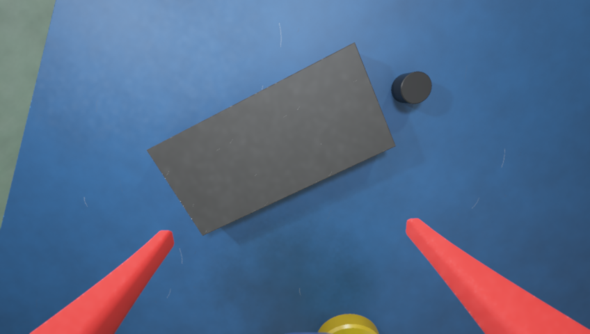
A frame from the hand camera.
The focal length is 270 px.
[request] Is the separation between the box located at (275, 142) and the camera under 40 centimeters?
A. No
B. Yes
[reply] B.
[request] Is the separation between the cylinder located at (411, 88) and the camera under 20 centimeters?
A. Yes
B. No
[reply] B.
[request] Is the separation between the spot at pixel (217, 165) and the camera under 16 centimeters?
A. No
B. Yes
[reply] A.
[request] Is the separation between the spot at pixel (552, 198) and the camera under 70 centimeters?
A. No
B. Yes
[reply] B.
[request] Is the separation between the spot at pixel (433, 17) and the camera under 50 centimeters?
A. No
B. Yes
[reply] B.
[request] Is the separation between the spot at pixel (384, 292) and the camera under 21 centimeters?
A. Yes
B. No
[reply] B.
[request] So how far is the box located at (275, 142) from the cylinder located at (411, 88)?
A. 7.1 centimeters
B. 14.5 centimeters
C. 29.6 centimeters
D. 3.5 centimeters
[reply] B.
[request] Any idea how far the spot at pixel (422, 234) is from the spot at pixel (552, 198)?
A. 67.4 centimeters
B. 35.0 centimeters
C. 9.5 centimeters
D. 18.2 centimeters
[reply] B.
